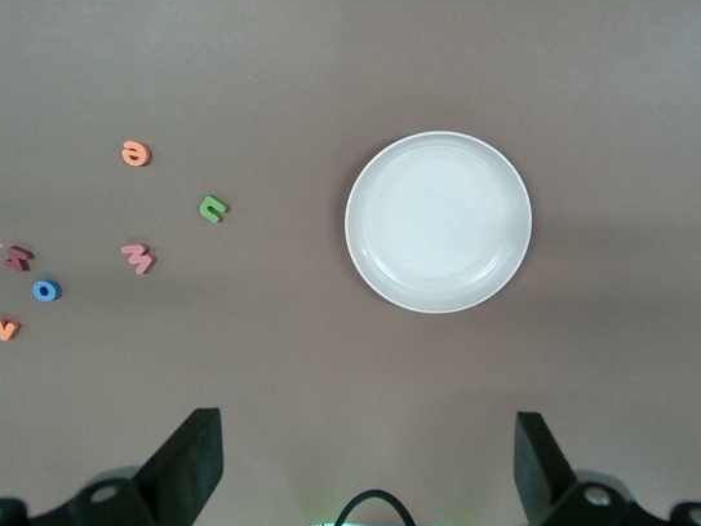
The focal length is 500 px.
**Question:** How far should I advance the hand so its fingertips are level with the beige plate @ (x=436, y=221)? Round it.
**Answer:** 15 inches

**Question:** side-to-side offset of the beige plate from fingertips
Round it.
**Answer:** Right by 2 inches

